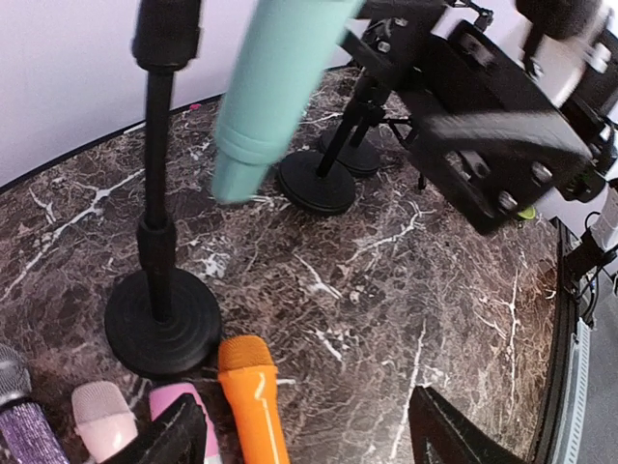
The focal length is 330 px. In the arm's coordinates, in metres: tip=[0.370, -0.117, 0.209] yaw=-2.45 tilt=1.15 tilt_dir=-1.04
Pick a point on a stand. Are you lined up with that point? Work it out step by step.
Stand: at (161, 311)
Going straight down, the gripper lands at: (232, 443)
Error right in the image ≈ -0.071 m
Error up in the image ≈ 0.093 m
Image right, in the arm's axes = (cos(yaw), sin(yaw)) = (cos(-2.45), sin(-2.45)) = (-0.770, -0.638)
Image up, in the arm's axes = (-sin(yaw), cos(yaw)) = (0.638, -0.770)
Move = error right × image right + error up × image up = -0.071 × (-0.770, -0.638) + 0.093 × (0.638, -0.770) = (0.114, -0.026) m
Target = tip + move = (0.370, -0.117) + (0.114, -0.026) = (0.484, -0.143) m
Distance to move = √(0.114² + (-0.026)²) = 0.117 m
Lined up (within 0.02 m)? 0.117 ≥ 0.02, so no
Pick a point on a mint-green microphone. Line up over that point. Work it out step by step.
Mint-green microphone: at (293, 38)
Going straight down, the gripper lands at: (232, 443)
Error right in the image ≈ -0.027 m (measured parallel to the ground, though from here the point appears right of the landing spot)
Error up in the image ≈ 0.088 m
Image right, in the arm's axes = (cos(yaw), sin(yaw)) = (cos(-2.45), sin(-2.45)) = (-0.770, -0.638)
Image up, in the arm's axes = (-sin(yaw), cos(yaw)) = (0.638, -0.770)
Move = error right × image right + error up × image up = -0.027 × (-0.770, -0.638) + 0.088 × (0.638, -0.770) = (0.077, -0.051) m
Target = tip + move = (0.370, -0.117) + (0.077, -0.051) = (0.447, -0.168) m
Distance to move = √(0.077² + (-0.051)²) = 0.092 m
Already lined up (within 0.02 m)? 0.092 ≥ 0.02, so no
